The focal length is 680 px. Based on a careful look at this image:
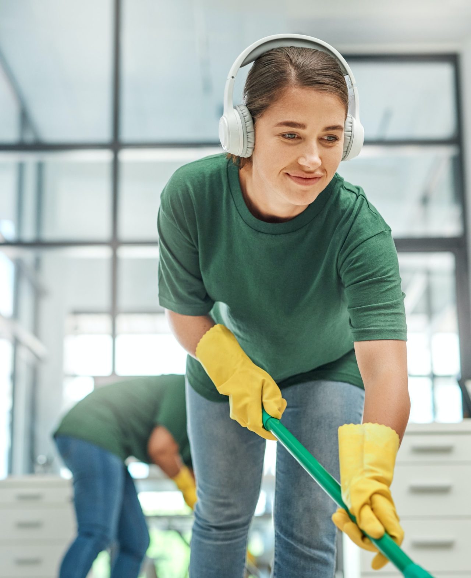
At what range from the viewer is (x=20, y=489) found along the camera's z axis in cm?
276

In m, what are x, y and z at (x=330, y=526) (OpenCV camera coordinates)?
(0.15, 0.38, 1.08)

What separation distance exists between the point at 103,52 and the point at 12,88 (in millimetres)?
627

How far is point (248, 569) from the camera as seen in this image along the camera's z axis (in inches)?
102

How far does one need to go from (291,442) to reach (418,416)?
2.96m

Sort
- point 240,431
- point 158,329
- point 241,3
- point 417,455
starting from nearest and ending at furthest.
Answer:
point 240,431 → point 417,455 → point 241,3 → point 158,329

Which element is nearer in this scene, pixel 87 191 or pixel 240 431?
pixel 240 431

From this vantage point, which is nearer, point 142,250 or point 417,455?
point 417,455

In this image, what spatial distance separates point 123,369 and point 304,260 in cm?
295

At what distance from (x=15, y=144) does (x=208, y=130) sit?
119 centimetres

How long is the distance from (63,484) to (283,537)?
1872 millimetres

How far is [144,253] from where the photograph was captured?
4031 millimetres

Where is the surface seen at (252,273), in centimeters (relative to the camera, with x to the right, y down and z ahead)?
(3, -2, 107)

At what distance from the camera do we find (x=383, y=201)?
13.1 feet

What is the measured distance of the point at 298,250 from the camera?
1.04m

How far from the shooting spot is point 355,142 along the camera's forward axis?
1.01 metres

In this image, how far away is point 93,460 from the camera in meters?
2.15

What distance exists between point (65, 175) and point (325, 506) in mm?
3592

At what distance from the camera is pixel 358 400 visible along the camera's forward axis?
1.15 m

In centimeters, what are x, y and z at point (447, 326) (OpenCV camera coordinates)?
(122, 22, 391)

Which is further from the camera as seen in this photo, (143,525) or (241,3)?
(241,3)

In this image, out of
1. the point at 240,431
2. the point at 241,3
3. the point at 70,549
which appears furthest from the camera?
the point at 241,3

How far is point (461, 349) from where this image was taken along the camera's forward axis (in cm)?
367
